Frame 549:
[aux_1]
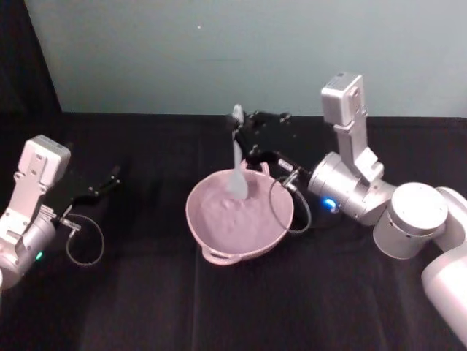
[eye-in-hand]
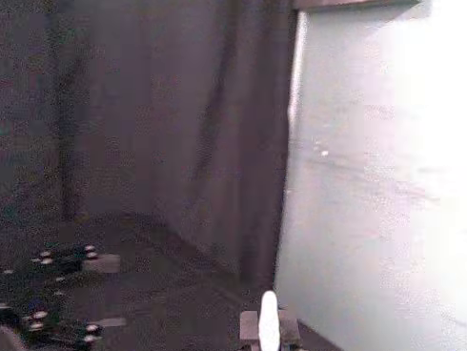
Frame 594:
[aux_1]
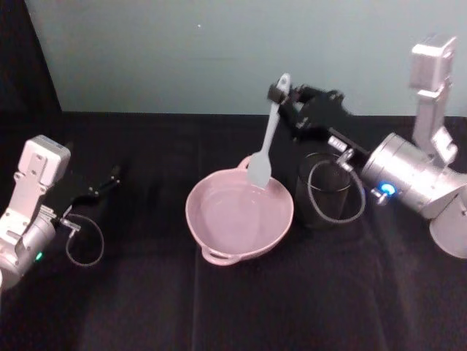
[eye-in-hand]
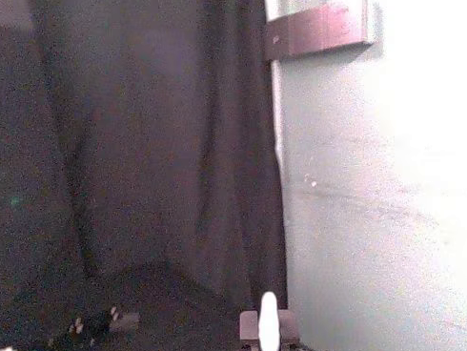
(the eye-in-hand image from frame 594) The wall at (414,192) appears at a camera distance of 69.6cm.
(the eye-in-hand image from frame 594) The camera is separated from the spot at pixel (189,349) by 57.9cm.
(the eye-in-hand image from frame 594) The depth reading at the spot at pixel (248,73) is 85.5cm.
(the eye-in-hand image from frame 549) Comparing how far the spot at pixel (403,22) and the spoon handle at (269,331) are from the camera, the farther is the spot at pixel (403,22).
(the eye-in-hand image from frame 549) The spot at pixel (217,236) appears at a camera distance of 89.8cm.
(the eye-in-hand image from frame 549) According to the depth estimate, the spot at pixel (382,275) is 72.8cm from the camera.
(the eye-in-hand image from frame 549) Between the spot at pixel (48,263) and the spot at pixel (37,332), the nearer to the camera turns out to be the spot at pixel (37,332).
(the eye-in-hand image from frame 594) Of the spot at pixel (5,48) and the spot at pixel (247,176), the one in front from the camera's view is the spot at pixel (5,48).
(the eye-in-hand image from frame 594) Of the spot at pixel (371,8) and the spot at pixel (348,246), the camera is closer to the spot at pixel (371,8).
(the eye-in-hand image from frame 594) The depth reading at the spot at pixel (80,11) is 72.5cm.
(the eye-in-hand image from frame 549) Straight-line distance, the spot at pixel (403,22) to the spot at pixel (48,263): 64.7cm.
